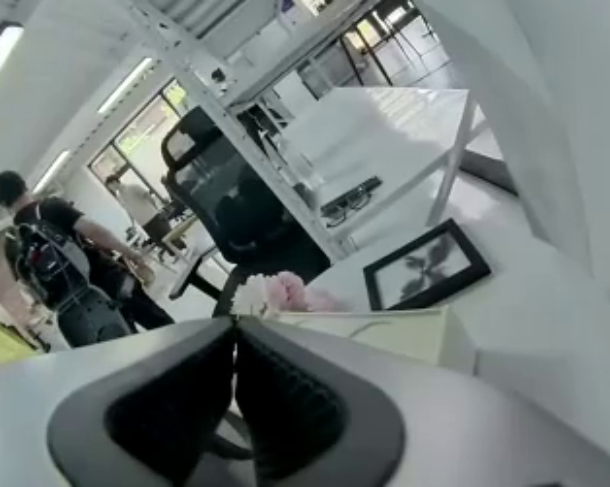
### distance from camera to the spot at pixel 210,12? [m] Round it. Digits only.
1.0

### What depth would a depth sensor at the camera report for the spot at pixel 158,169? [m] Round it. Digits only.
3.9

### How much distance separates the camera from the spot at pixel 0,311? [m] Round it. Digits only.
2.9

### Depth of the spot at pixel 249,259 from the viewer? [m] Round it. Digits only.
1.4

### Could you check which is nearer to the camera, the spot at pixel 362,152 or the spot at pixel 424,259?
spot at pixel 424,259

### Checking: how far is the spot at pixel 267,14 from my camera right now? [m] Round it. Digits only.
1.6

